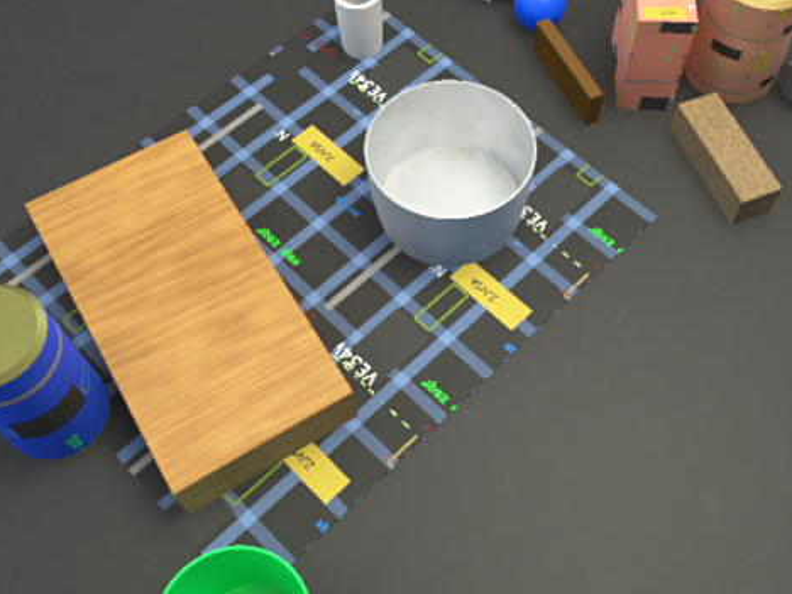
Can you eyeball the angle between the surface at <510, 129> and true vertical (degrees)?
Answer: 3
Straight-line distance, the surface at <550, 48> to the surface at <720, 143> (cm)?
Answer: 15.4
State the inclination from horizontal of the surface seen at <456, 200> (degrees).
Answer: 0
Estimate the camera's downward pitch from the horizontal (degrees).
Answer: 62
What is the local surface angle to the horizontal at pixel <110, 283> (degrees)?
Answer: 0
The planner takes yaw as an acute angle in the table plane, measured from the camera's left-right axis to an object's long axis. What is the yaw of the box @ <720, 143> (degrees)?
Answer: 70
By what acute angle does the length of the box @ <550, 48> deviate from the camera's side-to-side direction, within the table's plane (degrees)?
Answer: 66
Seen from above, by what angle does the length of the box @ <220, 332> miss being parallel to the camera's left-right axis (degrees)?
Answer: 59
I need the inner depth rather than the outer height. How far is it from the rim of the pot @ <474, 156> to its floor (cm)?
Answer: 6.8
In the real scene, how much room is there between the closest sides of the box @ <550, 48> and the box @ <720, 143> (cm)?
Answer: 5.7
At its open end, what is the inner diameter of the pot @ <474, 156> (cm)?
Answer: 11.5
